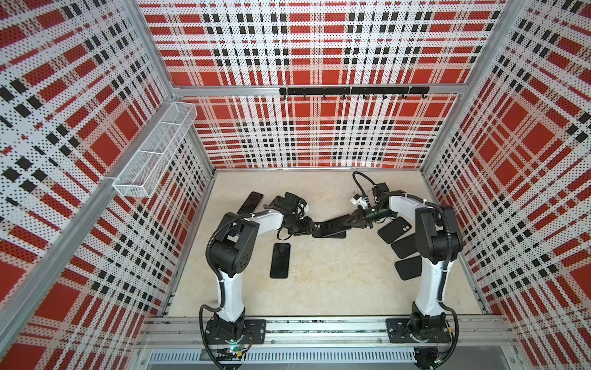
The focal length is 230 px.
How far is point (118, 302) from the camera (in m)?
0.667
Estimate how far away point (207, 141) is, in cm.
112.5
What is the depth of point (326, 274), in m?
0.880
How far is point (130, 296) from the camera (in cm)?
71.3
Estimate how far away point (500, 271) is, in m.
0.790
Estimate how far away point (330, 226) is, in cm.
110.5
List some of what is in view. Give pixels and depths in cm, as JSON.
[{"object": "black smartphone", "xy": [279, 269], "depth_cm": 88.3}, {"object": "aluminium front rail", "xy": [310, 340], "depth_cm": 74.1}, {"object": "white wire mesh shelf", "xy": [139, 178], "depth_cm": 69.2}, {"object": "black smartphone", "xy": [254, 199], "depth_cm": 111.7}]
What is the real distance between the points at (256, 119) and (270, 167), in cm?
31.7
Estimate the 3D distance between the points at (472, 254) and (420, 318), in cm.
44.8
